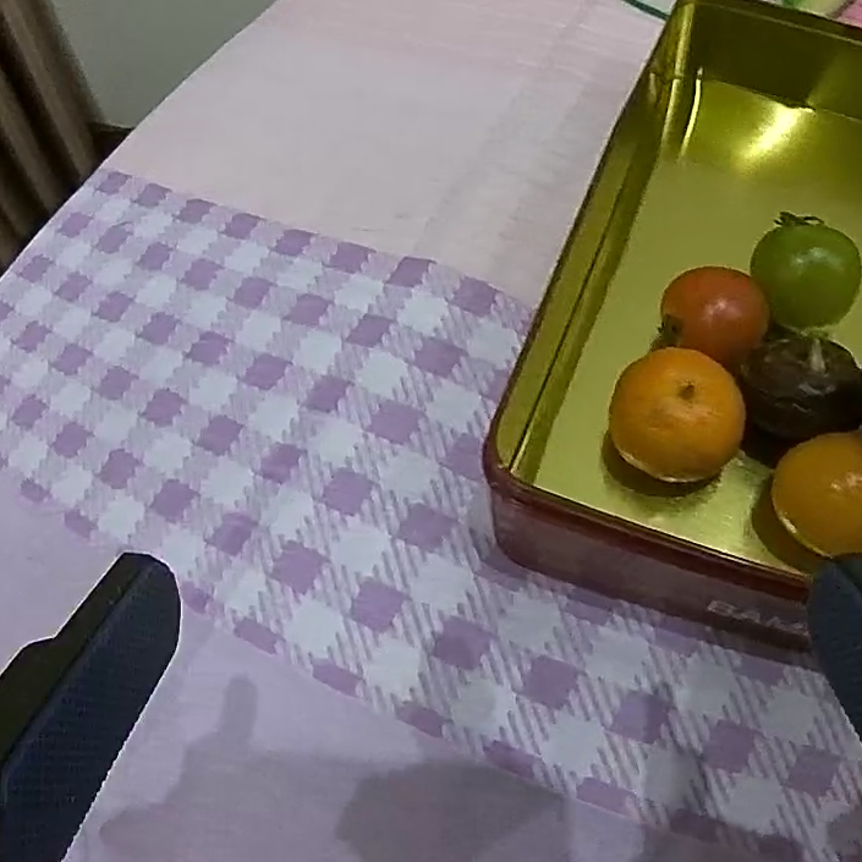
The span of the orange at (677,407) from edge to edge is 0.037 m.
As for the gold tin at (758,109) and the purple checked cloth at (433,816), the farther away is the gold tin.
